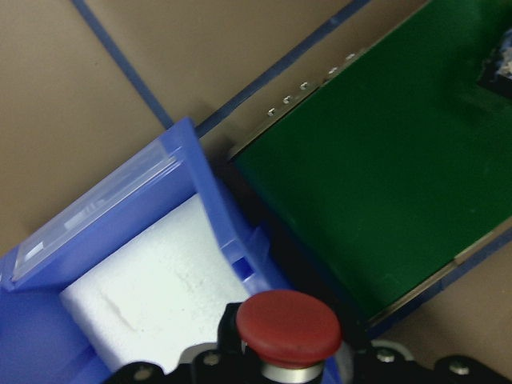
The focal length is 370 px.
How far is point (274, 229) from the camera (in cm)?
27.6
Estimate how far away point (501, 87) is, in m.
0.24
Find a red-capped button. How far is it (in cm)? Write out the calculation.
Location: (289, 327)
Endpoints: (238, 328), (340, 328)
Span in pixels = 340 - 238 = 102 px
Physical span ~ 3.6 cm
Depth = focal length * physical span / span in pixels = 370 * 3.6 / 102 = 13.1 cm
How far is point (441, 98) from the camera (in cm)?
24.5
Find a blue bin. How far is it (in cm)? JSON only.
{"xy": [45, 348], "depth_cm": 28.6}
